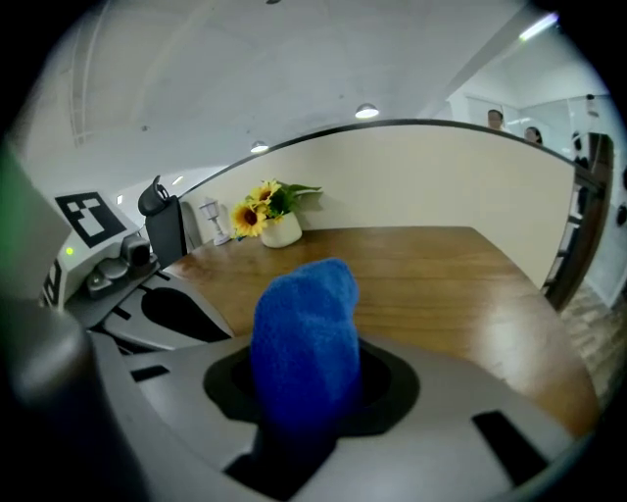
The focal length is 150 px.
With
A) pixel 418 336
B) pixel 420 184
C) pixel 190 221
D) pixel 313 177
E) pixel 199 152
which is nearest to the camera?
pixel 418 336

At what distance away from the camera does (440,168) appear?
26.5 centimetres

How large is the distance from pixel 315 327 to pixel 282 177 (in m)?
0.444

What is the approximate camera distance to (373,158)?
0.313m

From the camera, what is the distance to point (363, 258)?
26.9 centimetres

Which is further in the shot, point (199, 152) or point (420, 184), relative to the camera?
point (199, 152)

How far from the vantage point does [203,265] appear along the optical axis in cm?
39.5

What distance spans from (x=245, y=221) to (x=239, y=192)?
0.757ft

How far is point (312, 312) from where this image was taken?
7.0 centimetres

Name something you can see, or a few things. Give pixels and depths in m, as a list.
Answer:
- cloth (306, 333): 0.060 m

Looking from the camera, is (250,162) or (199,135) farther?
(199,135)

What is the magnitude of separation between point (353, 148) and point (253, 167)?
1.037 ft

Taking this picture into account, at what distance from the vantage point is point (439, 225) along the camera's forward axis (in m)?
0.325

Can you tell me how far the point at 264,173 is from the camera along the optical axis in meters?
0.423

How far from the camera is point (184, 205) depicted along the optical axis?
63.7 cm

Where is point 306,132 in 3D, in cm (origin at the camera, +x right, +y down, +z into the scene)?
(-32.0, -420.3, 436.4)

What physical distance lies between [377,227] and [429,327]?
29.8 centimetres

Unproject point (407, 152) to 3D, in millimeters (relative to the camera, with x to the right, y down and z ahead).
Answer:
(219, -238, 279)
